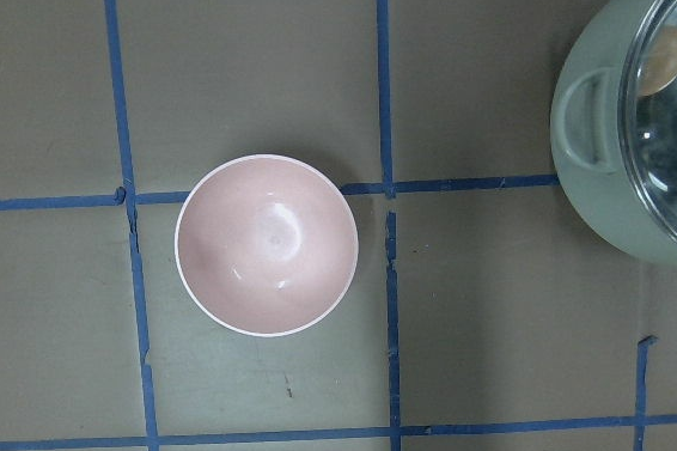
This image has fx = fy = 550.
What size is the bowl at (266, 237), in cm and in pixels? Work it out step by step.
Real size ≈ 14.9 cm
Edge pixels: (266, 154), (266, 336)
Size in the image = 336 − 154 = 182 px
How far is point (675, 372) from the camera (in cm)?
53.5
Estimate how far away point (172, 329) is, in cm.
53.1
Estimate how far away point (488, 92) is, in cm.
49.5
